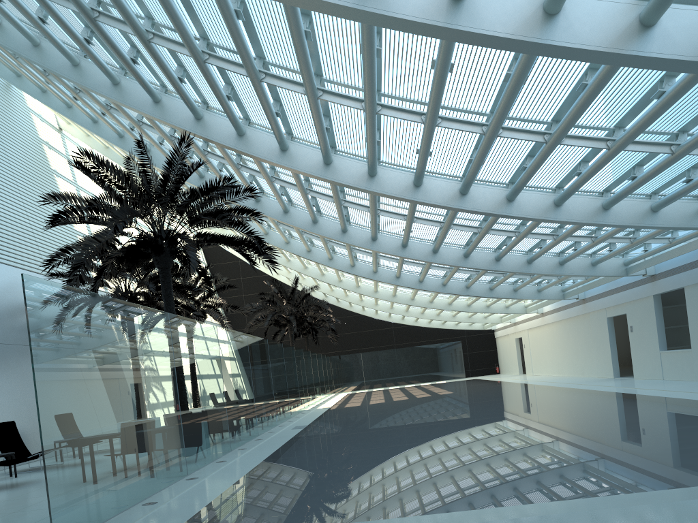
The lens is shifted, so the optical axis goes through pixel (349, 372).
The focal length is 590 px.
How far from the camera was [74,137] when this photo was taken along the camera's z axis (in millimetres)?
26317

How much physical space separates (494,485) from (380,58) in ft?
19.8

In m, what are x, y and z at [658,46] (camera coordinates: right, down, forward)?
(3.09, -3.25, 5.93)

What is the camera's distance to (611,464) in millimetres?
6755

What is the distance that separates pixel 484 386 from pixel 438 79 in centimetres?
2163

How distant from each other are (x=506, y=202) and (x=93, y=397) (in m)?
8.92

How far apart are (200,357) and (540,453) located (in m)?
6.27

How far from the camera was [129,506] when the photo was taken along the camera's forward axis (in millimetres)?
7337

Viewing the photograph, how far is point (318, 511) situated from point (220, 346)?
23.3ft

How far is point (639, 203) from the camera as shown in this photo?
12.0 metres

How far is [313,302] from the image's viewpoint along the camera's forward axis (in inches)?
1255

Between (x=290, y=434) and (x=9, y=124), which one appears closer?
(x=290, y=434)

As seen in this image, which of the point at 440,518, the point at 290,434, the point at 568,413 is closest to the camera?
the point at 440,518

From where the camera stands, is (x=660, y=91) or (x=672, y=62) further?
(x=660, y=91)

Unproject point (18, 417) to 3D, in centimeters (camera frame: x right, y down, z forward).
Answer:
(-863, 118, 1550)

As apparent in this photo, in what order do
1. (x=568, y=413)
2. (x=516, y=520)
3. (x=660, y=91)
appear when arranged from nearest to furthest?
(x=516, y=520)
(x=660, y=91)
(x=568, y=413)

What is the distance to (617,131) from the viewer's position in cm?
907

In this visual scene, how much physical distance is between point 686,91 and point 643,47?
1.58 meters

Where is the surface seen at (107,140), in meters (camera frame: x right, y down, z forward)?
(-7.60, -7.28, 18.69)

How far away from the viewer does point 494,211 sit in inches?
476

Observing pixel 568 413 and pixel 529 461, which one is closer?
pixel 529 461

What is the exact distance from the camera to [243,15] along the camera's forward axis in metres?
7.83

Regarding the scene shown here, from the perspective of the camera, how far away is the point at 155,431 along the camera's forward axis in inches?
332
